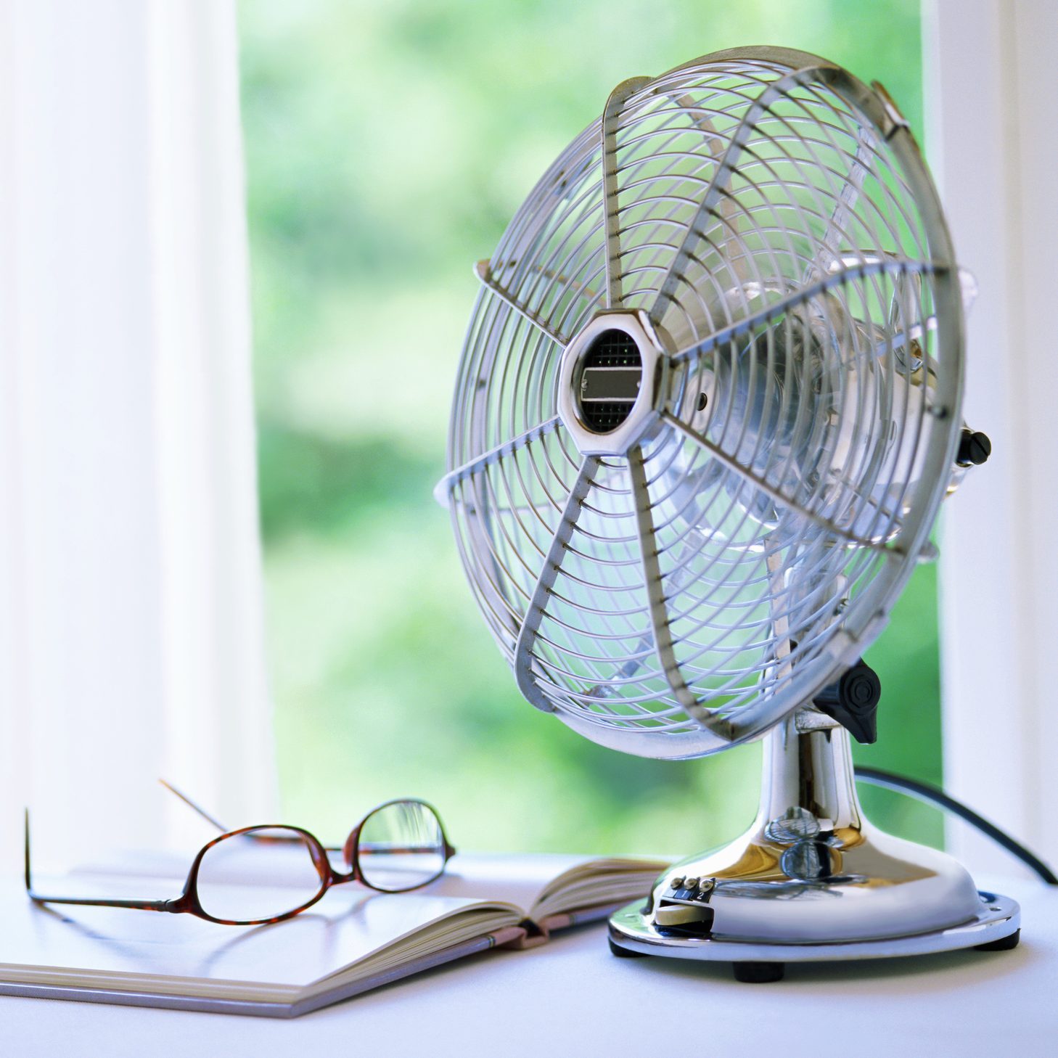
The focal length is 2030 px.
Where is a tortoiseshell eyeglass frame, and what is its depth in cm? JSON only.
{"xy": [295, 834], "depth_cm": 79.6}
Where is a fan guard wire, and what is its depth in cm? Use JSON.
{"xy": [771, 366], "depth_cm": 61.9}
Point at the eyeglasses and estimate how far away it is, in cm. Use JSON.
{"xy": [305, 875], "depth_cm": 81.6}
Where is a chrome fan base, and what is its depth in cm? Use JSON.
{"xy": [813, 879], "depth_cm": 67.4}
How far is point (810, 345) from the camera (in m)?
0.641
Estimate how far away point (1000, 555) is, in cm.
97.7
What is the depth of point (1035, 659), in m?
0.978
